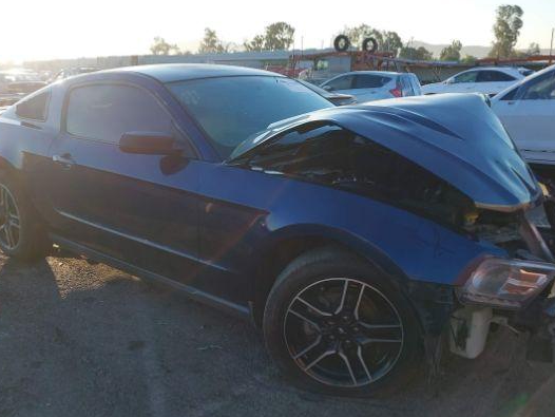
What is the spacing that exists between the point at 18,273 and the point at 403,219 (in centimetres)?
322

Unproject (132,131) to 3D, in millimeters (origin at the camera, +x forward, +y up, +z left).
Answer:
(3215, 480, 904)

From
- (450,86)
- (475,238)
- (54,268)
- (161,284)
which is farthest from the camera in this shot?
(450,86)

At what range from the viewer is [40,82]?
597 inches

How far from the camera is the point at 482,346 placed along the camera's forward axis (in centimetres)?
232

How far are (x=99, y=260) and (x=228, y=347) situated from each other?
121 cm

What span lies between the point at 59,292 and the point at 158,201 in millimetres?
1352

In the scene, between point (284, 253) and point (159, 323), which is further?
point (159, 323)

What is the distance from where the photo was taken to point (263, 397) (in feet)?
8.44

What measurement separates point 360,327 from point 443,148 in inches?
36.4

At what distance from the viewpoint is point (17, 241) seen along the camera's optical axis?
419 centimetres

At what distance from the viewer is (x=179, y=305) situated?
3.56 metres

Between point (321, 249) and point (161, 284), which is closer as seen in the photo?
point (321, 249)

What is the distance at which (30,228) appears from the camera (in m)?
4.07

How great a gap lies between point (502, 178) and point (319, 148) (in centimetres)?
87

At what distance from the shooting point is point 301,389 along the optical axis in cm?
264

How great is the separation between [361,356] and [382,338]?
0.50 feet

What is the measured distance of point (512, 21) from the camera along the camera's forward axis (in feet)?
239

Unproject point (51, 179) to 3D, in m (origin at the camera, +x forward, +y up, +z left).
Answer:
(3.75, 0.21, 1.65)

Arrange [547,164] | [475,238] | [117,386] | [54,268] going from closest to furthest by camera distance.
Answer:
[475,238] → [117,386] → [54,268] → [547,164]

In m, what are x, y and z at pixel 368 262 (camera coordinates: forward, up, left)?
(2.34, -0.24, -0.41)

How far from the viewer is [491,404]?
2489 mm

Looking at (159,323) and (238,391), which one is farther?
(159,323)
